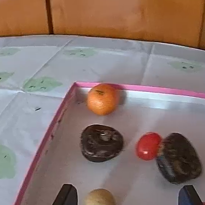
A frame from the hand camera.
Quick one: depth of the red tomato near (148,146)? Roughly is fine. About 9 in from the camera.
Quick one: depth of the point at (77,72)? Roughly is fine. About 15 in from the camera.
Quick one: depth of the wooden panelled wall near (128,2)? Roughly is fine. About 19 in from the camera.
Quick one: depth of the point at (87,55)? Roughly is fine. About 17 in from the camera.
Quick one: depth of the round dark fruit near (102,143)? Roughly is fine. About 9 in from the camera.
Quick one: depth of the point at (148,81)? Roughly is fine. About 14 in from the camera.
